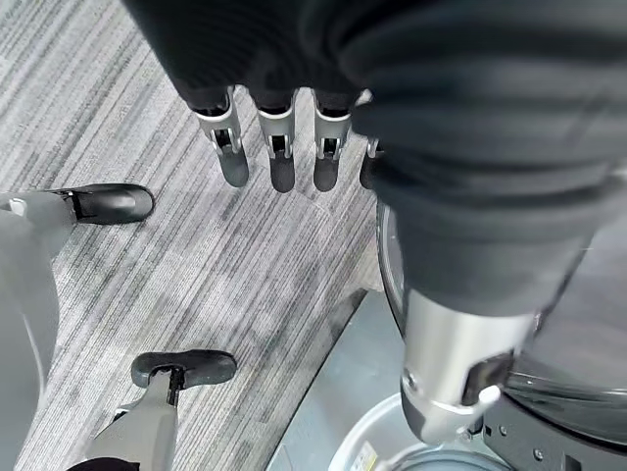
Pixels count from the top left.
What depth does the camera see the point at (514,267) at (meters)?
0.051
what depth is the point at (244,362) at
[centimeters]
61.6
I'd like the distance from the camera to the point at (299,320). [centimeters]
64.1
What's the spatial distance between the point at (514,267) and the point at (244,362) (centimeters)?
63.5
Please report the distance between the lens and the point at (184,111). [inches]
20.6
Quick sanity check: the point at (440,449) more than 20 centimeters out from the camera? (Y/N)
Y
